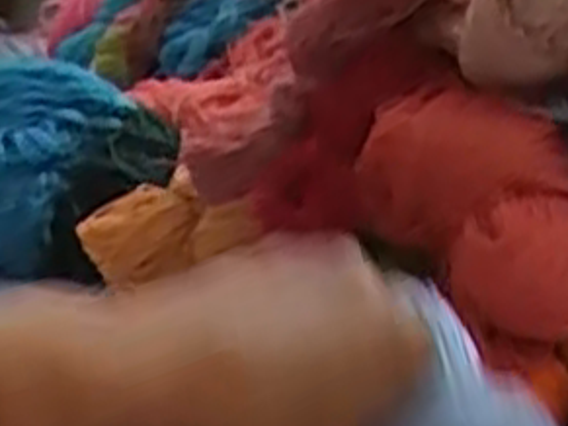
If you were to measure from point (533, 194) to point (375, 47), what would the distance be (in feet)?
0.365

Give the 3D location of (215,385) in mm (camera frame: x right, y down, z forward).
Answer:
(-19, 48, 371)

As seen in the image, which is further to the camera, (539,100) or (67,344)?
(539,100)

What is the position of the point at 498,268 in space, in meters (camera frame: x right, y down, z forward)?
(0.090, 0.023, 0.560)

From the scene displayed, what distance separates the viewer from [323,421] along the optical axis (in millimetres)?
384

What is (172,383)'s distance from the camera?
0.365 m

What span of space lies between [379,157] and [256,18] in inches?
12.99

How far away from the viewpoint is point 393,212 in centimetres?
58.7

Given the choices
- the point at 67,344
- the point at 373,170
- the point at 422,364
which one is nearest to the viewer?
the point at 67,344

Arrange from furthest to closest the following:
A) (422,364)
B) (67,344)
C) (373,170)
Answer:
(373,170)
(422,364)
(67,344)

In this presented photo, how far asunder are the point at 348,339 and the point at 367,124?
0.784ft

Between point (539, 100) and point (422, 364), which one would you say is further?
point (539, 100)

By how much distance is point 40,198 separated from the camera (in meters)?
0.786

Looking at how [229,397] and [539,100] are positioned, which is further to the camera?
[539,100]

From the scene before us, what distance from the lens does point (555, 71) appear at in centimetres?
58.9

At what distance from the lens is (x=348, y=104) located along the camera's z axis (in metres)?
0.618

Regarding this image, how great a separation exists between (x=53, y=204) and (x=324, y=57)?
0.729 ft

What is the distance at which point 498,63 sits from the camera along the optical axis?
59.6 cm

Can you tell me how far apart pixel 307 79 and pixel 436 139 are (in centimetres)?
8.7

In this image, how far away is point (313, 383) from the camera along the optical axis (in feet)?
1.255

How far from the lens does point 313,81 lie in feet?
2.082

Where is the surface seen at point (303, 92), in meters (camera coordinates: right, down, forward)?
(0.009, -0.056, 0.630)

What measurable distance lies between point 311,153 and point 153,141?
21.6 cm
